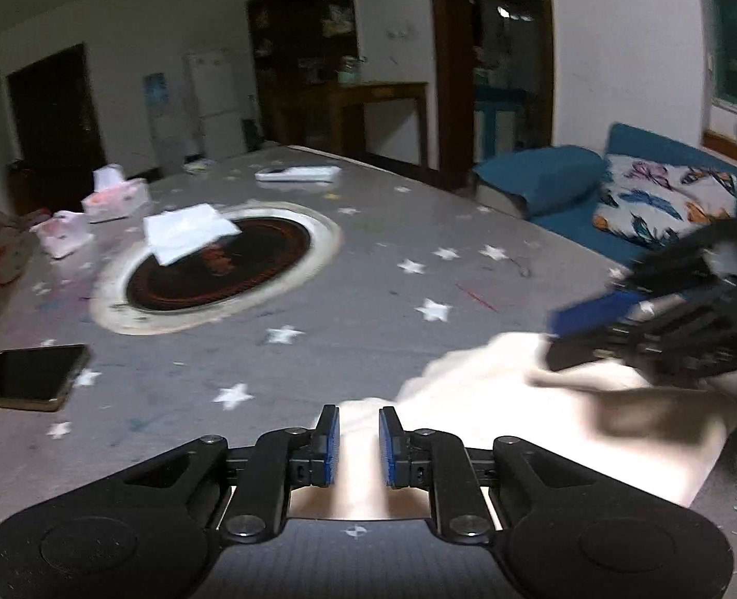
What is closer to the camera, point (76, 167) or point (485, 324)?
point (485, 324)

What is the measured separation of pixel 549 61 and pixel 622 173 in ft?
2.508

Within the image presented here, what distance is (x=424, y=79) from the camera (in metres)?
2.293

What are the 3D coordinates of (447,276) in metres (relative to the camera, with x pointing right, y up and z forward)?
(0.073, 0.021, 0.353)

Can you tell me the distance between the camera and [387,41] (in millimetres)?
2367

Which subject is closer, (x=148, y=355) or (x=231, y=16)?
(x=148, y=355)

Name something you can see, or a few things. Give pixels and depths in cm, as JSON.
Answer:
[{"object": "phone", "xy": [28, 377], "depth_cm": 24.9}, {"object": "cream-white garment", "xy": [536, 413], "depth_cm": 18.5}, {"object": "blue sofa", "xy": [556, 178], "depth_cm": 119.5}]

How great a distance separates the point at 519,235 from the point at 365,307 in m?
0.223

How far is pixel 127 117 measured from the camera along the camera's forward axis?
353.6 centimetres

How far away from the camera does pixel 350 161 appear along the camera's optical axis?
76.8 centimetres

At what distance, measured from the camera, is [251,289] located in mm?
363

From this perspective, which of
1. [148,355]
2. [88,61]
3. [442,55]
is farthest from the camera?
[88,61]

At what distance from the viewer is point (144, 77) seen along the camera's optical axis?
3429mm

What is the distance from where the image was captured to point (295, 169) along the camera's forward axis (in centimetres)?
68.2

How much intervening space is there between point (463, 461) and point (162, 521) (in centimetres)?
6.8

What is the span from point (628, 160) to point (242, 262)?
1.584m

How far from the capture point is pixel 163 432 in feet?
0.708

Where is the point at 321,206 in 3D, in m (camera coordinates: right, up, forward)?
(-0.067, 0.135, 0.542)
